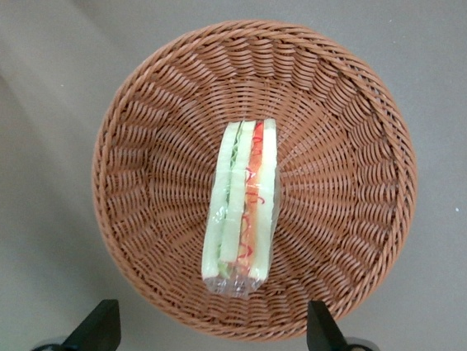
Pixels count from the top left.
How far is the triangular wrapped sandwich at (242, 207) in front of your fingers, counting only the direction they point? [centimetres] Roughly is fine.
8 cm
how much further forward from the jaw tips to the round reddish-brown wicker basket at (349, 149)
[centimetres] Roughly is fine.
16 cm
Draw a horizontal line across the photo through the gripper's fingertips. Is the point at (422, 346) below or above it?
below
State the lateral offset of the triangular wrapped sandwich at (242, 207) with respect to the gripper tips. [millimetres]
14 mm right
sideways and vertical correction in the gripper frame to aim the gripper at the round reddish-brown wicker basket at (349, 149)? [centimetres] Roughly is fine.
12 cm right, then 8 cm up
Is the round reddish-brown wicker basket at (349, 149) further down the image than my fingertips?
no
